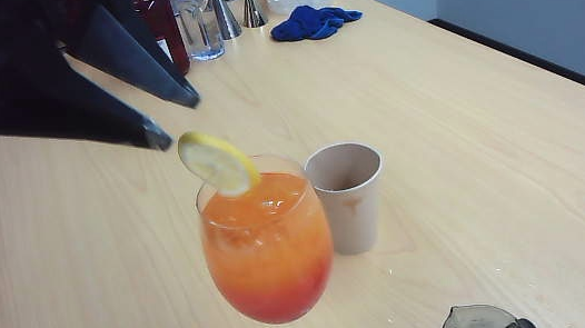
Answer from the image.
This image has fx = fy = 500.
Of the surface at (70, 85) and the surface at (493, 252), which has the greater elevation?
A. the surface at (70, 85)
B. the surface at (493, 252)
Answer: A
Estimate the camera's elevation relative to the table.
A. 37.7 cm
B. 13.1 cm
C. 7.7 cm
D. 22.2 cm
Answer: A
